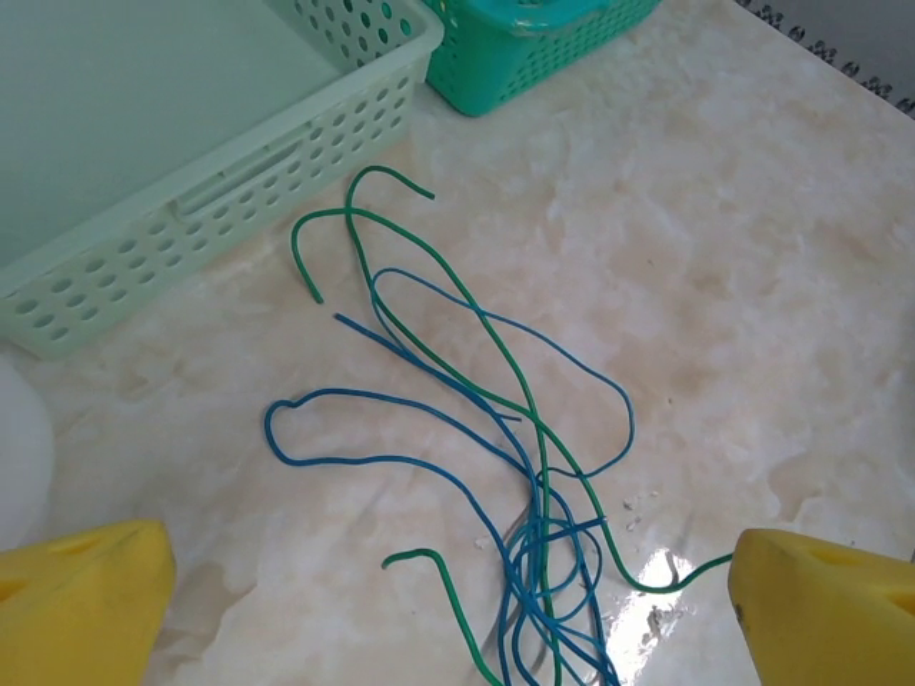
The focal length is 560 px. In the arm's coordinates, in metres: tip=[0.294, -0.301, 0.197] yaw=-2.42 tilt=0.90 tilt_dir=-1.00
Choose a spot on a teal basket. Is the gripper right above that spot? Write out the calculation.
Teal basket: pixel (503, 46)
Where the gripper would land: (375, 587)
Error right in the image: about 0.046 m
Error up in the image: about 0.262 m
Image right, in the arm's axes = (cos(yaw), sin(yaw)) = (cos(-2.42), sin(-2.42)) = (-0.751, -0.661)
Image up, in the arm's axes = (-sin(yaw), cos(yaw)) = (0.661, -0.751)
Move = error right * image right + error up * image up = 0.046 * (-0.751, -0.661) + 0.262 * (0.661, -0.751) = (0.139, -0.227) m
New position = tip + move = (0.294, -0.301) + (0.139, -0.227) = (0.433, -0.528) m
Length of the move = sqrt(0.139^2 + (-0.227)^2) = 0.266 m
Lined up (within 0.02 m)? 0.266 >= 0.02, so no
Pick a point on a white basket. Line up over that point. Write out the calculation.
White basket: pixel (186, 122)
Where the gripper would land: (375, 587)
Error right in the image: about -0.128 m
Error up in the image: about 0.250 m
Image right, in the arm's axes = (cos(yaw), sin(yaw)) = (cos(-2.42), sin(-2.42)) = (-0.751, -0.661)
Image up, in the arm's axes = (-sin(yaw), cos(yaw)) = (0.661, -0.751)
Move = error right * image right + error up * image up = -0.128 * (-0.751, -0.661) + 0.250 * (0.661, -0.751) = (0.261, -0.103) m
New position = tip + move = (0.294, -0.301) + (0.261, -0.103) = (0.555, -0.404) m
Length of the move = sqrt(0.261^2 + (-0.103)^2) = 0.281 m
Lined up before moving (within 0.02 m)? 0.281 >= 0.02, so no
